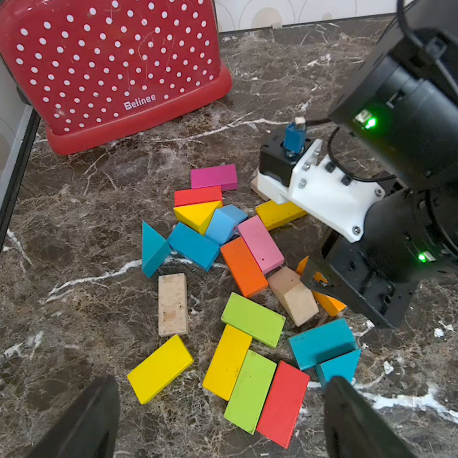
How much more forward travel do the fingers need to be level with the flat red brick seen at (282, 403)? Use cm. About 11.4 centimeters
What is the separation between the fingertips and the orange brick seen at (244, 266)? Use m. About 0.243 meters
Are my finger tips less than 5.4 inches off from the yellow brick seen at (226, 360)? No
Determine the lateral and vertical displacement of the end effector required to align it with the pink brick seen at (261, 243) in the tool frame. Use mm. Right by 50 millimeters; down by 91 millimeters
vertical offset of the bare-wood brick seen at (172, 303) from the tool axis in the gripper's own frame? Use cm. Down by 13.4 centimeters
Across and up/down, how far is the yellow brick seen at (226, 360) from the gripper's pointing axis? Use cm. Right by 0.9 centimeters; down by 16.0 centimeters
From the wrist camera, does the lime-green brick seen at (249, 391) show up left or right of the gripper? Right
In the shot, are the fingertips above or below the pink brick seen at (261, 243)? Below
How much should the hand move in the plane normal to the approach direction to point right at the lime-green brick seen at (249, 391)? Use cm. Right by 3.0 centimeters; down by 17.2 centimeters
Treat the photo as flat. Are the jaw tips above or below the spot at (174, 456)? Above
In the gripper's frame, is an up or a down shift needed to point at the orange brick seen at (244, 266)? Down
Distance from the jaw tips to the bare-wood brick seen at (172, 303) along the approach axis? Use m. About 0.191 meters
